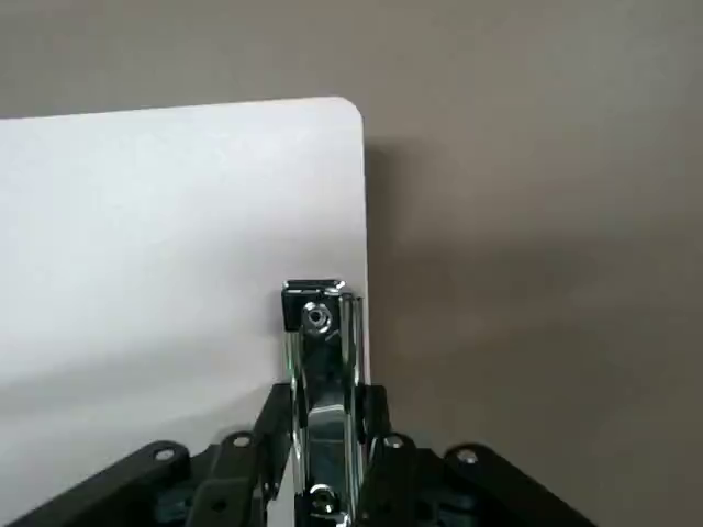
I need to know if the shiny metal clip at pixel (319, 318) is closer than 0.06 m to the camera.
No
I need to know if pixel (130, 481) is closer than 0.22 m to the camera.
Yes
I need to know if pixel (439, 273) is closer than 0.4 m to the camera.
Yes
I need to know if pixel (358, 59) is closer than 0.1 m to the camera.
No
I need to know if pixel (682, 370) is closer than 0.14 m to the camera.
No
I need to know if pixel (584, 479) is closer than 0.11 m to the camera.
No
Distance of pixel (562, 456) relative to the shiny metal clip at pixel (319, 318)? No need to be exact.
0.18 m
